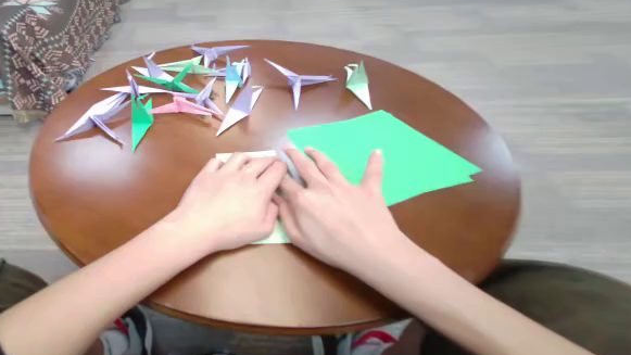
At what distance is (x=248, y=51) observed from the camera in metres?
0.570

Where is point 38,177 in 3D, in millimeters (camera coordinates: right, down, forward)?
(-332, 9, 346)

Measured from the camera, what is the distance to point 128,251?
265 mm

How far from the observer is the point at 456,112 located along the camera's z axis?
1.819 ft

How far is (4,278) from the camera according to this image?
296 mm

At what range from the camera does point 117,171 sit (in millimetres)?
374

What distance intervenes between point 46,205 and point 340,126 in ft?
1.289

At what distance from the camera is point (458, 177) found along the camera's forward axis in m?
0.466

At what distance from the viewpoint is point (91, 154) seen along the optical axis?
1.251ft

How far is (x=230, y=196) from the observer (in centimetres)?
32.4

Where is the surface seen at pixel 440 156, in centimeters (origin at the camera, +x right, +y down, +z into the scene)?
(13.3, -3.6, 48.2)

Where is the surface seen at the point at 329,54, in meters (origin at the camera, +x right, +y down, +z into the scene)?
(0.029, -0.296, 0.640)

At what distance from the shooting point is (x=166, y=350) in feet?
2.467
